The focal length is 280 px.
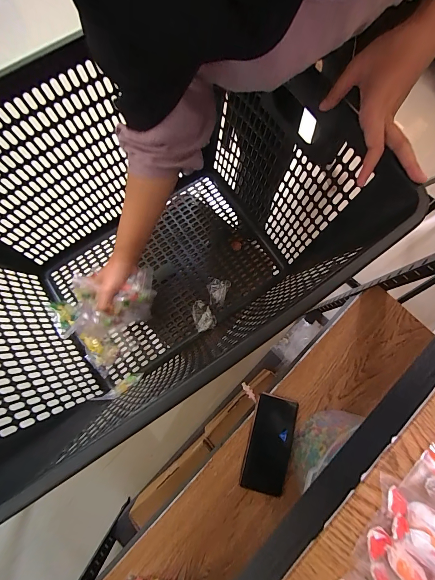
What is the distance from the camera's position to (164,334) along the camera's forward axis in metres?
0.573

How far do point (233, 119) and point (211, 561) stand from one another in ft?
2.509

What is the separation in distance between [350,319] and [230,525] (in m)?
0.436

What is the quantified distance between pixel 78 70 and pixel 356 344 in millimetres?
636

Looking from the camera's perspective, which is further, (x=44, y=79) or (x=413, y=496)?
(x=44, y=79)

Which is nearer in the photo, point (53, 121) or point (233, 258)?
point (53, 121)

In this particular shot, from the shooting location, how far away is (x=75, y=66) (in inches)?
14.32

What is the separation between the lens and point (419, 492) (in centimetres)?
18.2

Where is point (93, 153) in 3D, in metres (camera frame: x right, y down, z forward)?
(-0.211, -0.232, 0.480)

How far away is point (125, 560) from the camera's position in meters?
0.489

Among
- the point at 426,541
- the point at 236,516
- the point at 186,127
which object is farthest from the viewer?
the point at 236,516

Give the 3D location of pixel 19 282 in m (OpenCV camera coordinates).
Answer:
(-0.372, -0.014, 0.530)

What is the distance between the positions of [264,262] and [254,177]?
0.568 feet

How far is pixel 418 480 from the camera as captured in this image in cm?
18.4

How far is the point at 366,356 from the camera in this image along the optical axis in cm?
55.8

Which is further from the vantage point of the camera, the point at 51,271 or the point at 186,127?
the point at 51,271

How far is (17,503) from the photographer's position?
233 mm

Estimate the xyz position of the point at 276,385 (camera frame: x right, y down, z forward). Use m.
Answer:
(0.116, 0.188, 0.551)

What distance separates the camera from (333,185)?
38.7 cm

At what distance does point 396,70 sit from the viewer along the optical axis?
0.263 metres

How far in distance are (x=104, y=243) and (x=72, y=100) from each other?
279 millimetres

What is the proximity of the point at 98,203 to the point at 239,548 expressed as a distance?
0.683m

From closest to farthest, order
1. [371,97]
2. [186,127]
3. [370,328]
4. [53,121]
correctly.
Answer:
[371,97]
[186,127]
[53,121]
[370,328]
